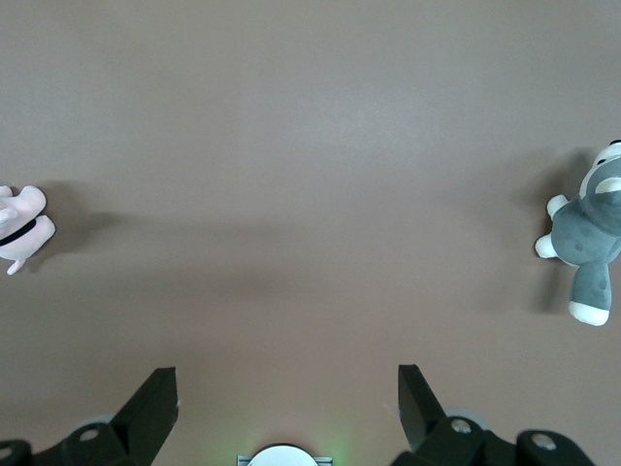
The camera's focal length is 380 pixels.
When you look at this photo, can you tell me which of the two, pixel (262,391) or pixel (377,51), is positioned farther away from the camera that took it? pixel (262,391)
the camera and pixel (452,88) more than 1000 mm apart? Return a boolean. false
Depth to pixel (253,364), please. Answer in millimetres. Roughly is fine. 693
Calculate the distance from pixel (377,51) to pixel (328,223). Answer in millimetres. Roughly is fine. 290
